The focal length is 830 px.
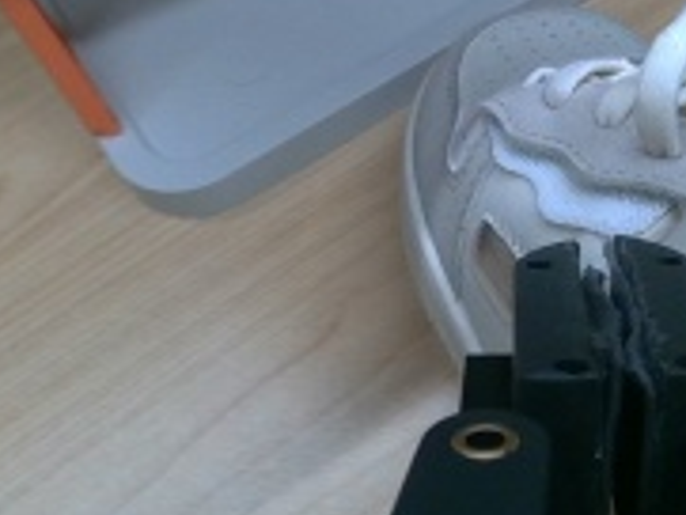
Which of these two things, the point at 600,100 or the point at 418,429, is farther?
the point at 418,429

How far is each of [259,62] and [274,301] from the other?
0.232 ft

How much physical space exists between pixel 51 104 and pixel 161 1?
43 mm

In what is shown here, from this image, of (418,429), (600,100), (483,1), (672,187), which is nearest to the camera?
(672,187)

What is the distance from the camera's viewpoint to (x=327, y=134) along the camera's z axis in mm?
225

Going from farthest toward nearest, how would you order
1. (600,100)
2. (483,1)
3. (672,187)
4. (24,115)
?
(24,115) → (483,1) → (600,100) → (672,187)

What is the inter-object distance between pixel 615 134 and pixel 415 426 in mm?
81

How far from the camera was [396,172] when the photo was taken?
0.221m

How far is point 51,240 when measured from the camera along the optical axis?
232 mm

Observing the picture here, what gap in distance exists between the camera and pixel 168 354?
209 millimetres

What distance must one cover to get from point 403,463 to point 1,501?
0.089 m

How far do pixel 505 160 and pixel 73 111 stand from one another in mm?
151

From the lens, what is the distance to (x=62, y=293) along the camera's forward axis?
8.80 inches

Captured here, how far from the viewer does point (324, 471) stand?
0.187 m

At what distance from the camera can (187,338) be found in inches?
8.26

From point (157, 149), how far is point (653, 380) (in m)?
0.175

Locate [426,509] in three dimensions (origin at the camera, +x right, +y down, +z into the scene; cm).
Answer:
(0.7, 2.0, 6.4)

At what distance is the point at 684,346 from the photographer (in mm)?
78

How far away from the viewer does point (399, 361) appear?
19.5cm

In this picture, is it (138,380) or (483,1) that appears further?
(483,1)

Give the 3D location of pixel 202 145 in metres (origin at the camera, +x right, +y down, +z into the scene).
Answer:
(-0.035, -0.029, 0.226)

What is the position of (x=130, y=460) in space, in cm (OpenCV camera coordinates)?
(-4.6, 4.6, 19.8)

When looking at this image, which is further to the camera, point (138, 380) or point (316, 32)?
point (316, 32)
